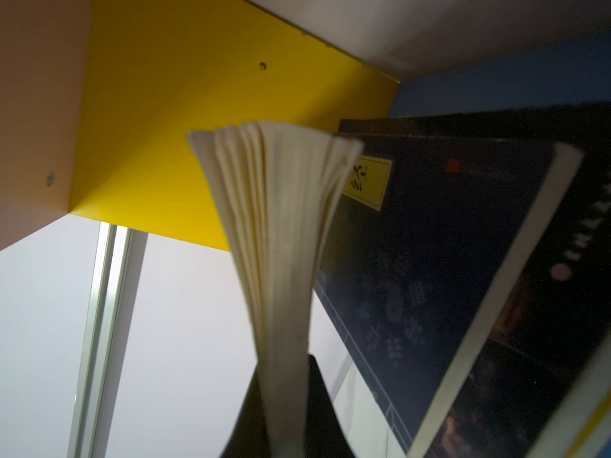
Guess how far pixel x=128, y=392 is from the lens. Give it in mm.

394 mm.

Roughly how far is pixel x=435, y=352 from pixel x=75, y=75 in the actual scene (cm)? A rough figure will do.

27 cm.

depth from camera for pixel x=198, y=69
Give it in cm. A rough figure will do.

19 cm.

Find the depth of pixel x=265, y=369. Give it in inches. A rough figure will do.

3 in.

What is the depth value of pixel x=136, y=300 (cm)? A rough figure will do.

35 cm.

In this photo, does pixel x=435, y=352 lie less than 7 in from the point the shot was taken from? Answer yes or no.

Yes.

